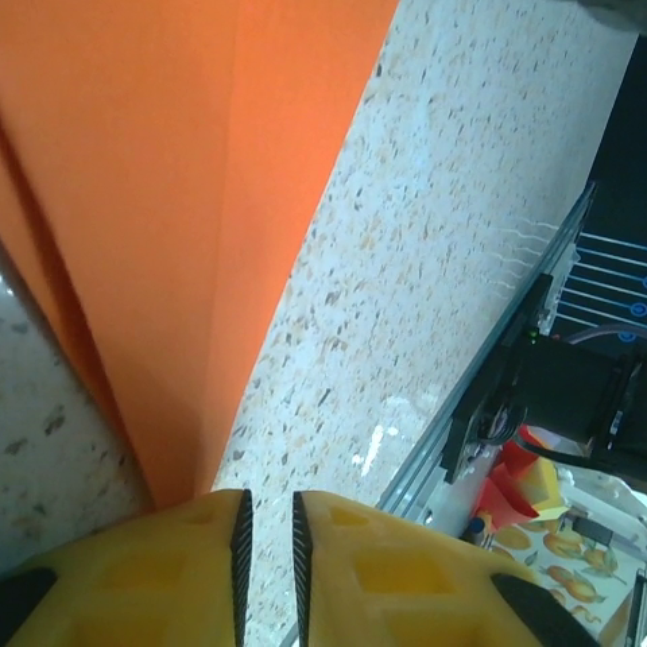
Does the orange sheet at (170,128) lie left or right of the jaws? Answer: left
